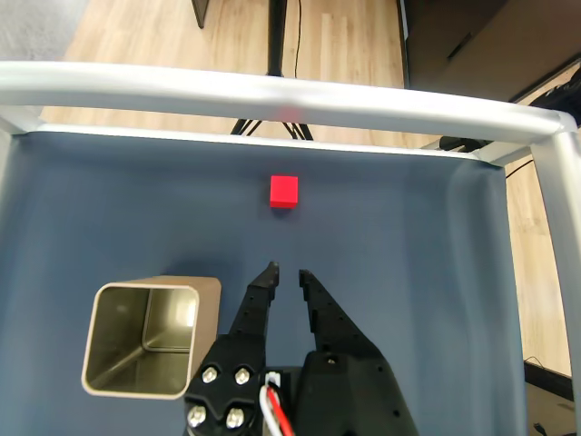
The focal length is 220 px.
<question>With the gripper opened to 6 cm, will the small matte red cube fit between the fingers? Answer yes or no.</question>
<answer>yes</answer>
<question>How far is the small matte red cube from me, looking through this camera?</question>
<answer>Measured from the camera, the small matte red cube is 25.2 cm away.</answer>
